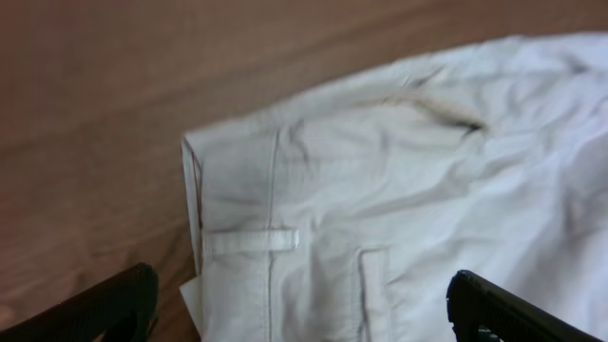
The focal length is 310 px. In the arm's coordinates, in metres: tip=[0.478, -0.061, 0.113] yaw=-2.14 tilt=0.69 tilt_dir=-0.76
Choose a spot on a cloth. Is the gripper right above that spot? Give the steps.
Cloth: at (421, 172)
Going straight down, the gripper lands at: (276, 258)
Gap right in the picture ≈ 0.110 m
Gap up in the picture ≈ 0.066 m
Picture right, in the arm's axes = (cos(yaw), sin(yaw)) = (cos(-2.14), sin(-2.14)) = (-0.539, -0.842)
Picture up, in the arm's axes = (-sin(yaw), cos(yaw)) = (0.842, -0.539)
Move = gap right * picture right + gap up * picture up = 0.110 * (-0.539, -0.842) + 0.066 * (0.842, -0.539) = (-0.004, -0.128) m
Target = tip + move = (0.478, -0.061) + (-0.004, -0.128) = (0.474, -0.189) m
Distance to move = sqrt((-0.004)^2 + (-0.128)^2) = 0.128 m
Lined up (within 0.02 m)? 0.128 >= 0.02, so no
